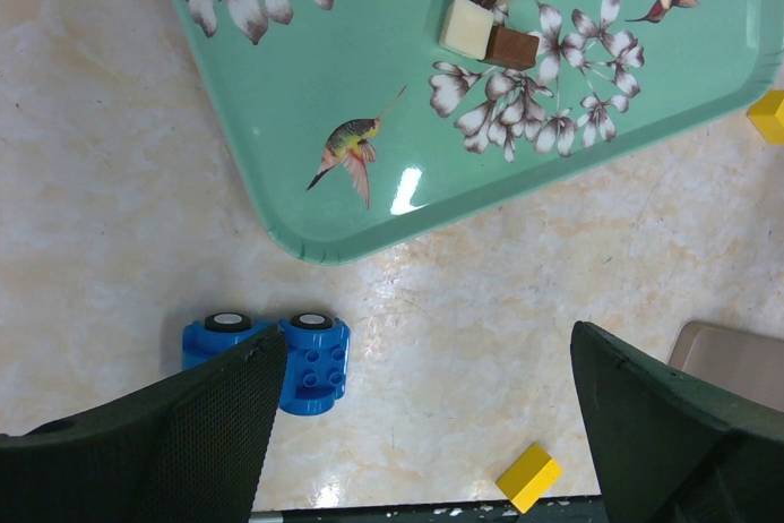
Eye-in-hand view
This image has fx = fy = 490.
If the image is revealed gradually from the bottom up, which of the brown chocolate cube near <511, 45> or the yellow block near <532, 474> appears last?

the brown chocolate cube

To move the brown chocolate cube near <511, 45> off the picture by the shortest route, should it be slid right or left?

right

Which answer, left or right, is the true side of the gripper where the yellow block near <532, 474> sits in the camera view?

right

